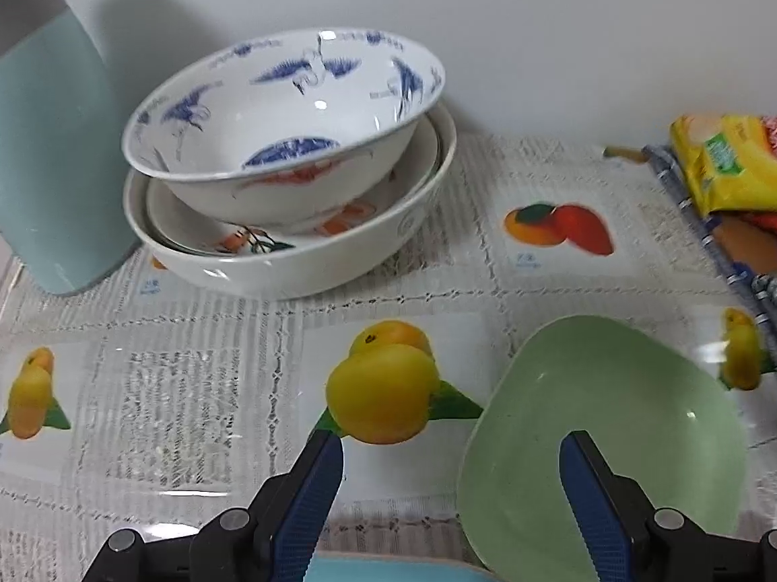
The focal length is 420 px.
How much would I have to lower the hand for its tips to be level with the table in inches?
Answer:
2.4
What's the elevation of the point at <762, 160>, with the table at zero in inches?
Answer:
3.1
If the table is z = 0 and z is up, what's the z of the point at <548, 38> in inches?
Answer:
3.7
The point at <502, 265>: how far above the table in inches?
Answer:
0.0
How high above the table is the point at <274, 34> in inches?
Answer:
3.8
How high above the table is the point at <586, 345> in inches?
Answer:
0.8
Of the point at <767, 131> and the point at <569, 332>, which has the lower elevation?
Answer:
point at <569, 332>
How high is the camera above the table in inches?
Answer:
7.5
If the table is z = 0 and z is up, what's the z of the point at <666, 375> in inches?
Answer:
0.8
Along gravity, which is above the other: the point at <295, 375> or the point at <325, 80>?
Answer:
point at <325, 80>
